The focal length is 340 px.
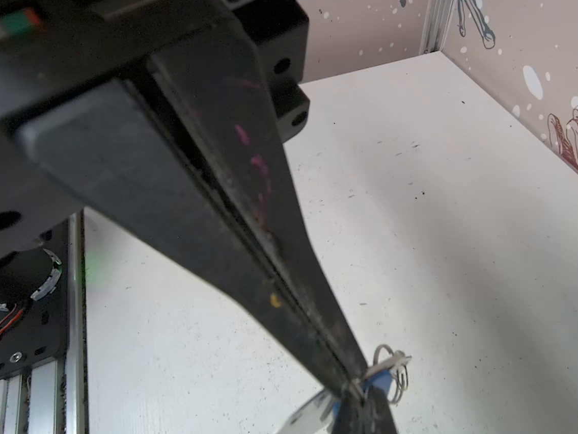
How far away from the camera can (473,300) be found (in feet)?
1.258

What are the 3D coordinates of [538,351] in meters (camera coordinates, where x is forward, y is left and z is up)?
(0.340, -0.280, -0.143)

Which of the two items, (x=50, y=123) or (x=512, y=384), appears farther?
(x=512, y=384)

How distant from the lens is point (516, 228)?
43.2 cm

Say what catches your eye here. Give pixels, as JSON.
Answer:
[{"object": "blue tag", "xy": [382, 380]}]

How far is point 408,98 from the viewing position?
0.622 metres

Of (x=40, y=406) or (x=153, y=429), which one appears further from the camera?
(x=40, y=406)

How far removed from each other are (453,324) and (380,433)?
1.155 feet

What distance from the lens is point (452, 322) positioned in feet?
1.223

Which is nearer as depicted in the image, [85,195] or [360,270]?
[85,195]

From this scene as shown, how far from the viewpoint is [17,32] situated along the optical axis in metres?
0.073

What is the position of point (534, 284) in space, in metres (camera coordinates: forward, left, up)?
(0.382, -0.311, -0.081)

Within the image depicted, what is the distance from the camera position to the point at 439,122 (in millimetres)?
576

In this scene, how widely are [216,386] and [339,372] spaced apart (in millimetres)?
331

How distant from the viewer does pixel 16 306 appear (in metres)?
0.440

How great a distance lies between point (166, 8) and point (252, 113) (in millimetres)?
26

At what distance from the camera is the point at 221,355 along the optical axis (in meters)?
0.395

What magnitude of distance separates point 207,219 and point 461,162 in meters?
0.537
